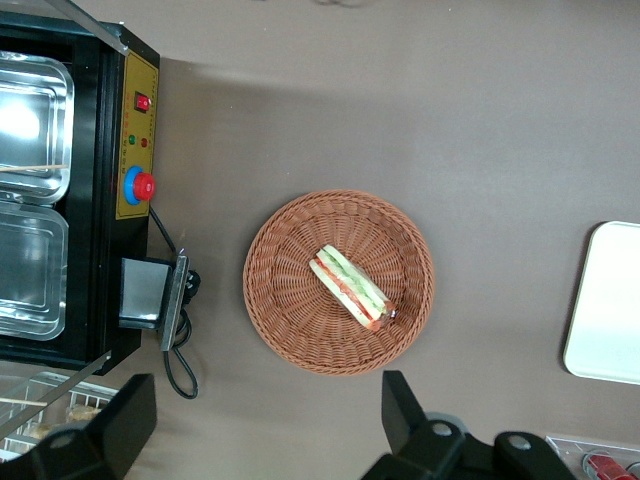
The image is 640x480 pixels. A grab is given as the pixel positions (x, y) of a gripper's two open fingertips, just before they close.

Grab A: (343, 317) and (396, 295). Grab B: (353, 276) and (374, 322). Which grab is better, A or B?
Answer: A

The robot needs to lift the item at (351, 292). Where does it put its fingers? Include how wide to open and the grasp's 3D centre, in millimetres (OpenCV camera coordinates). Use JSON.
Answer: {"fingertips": [[342, 316], [380, 277]], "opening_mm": 80, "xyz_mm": [56, 75, 561]}

